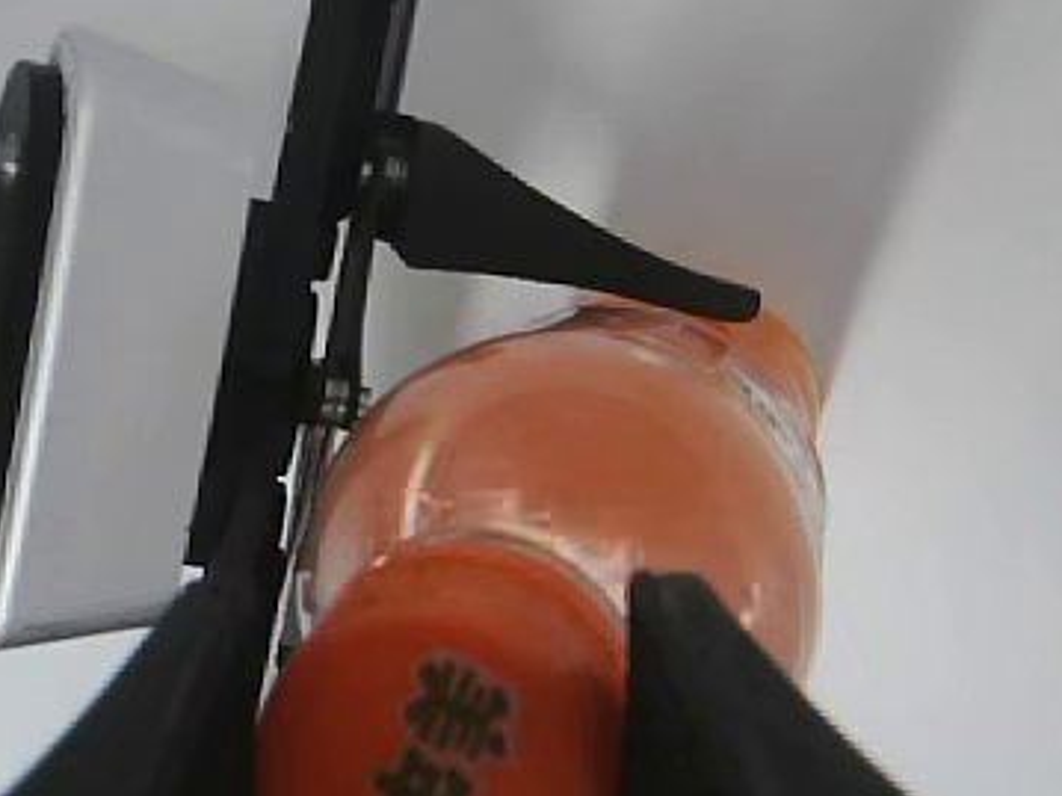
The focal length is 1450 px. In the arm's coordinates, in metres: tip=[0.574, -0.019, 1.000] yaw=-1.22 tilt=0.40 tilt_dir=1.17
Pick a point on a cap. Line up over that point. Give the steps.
Cap: at (442, 753)
Going straight down, the gripper lands at: (448, 691)
Offset right in the picture ≈ 0.002 m
Offset up in the picture ≈ -0.001 m
Picture right, in the arm's axes = (cos(yaw), sin(yaw)) = (cos(-1.22), sin(-1.22)) = (0.344, -0.939)
Picture up, in the arm's axes = (-sin(yaw), cos(yaw)) = (0.939, 0.344)
Move = offset right × picture right + offset up × picture up = 0.002 × (0.344, -0.939) + (-0.001) × (0.939, 0.344) = (0.000, -0.002) m
Goal = tip + move = (0.574, -0.019) + (0.000, -0.002) = (0.574, -0.021) m
Distance to move = √(0.000² + (-0.002)²) = 0.002 m
Lined up before the move (within 0.02 m)? 0.002 < 0.02, so yes
